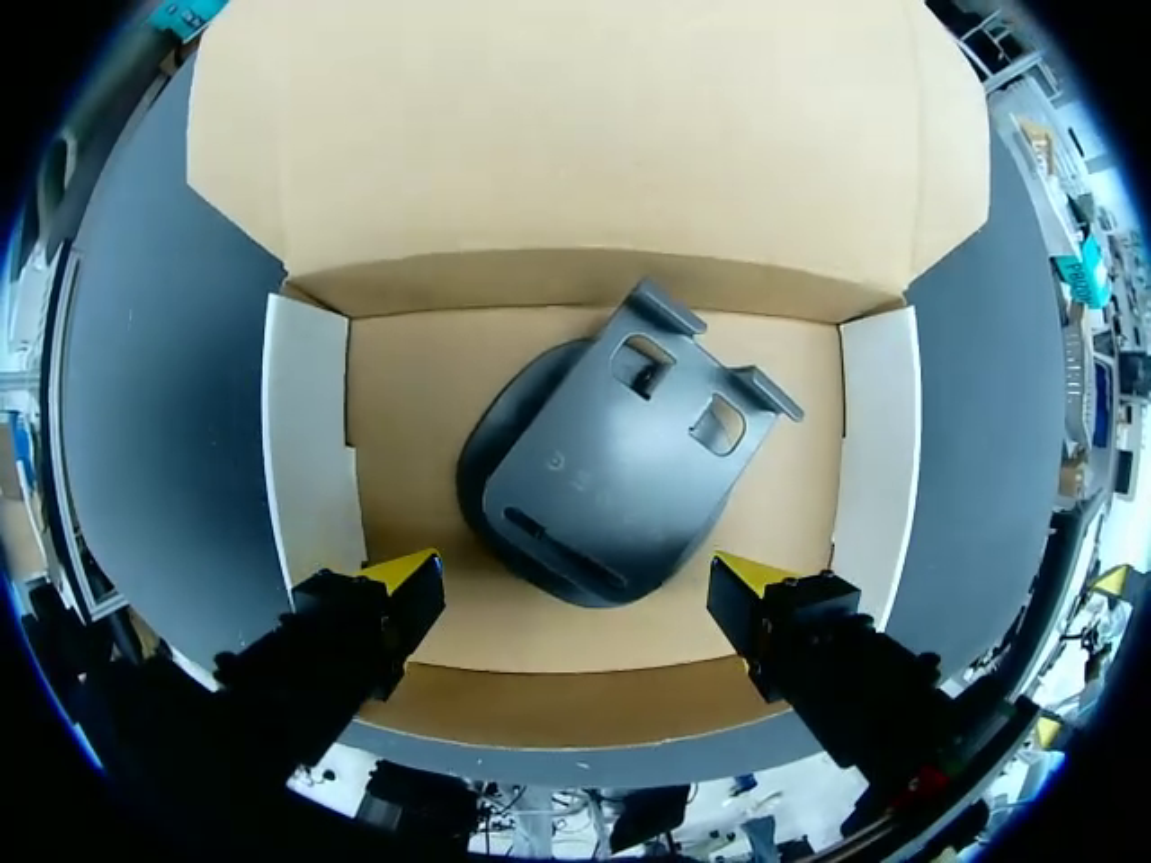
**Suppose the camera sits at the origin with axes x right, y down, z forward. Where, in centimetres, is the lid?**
[0.4, -5.8, 6.4]

